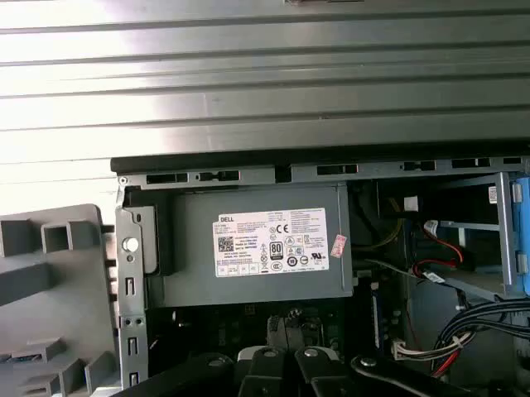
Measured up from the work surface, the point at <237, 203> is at 15.2 cm.
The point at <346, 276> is 15.1 cm above the work surface.
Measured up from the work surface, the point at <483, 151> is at 16.0 cm.
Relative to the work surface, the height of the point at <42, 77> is 0.0 cm.
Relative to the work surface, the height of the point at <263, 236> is 15.1 cm.
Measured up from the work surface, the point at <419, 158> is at 16.2 cm.
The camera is 37.6 cm above the work surface.
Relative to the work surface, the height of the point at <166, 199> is 16.0 cm.
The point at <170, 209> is 15.6 cm above the work surface.
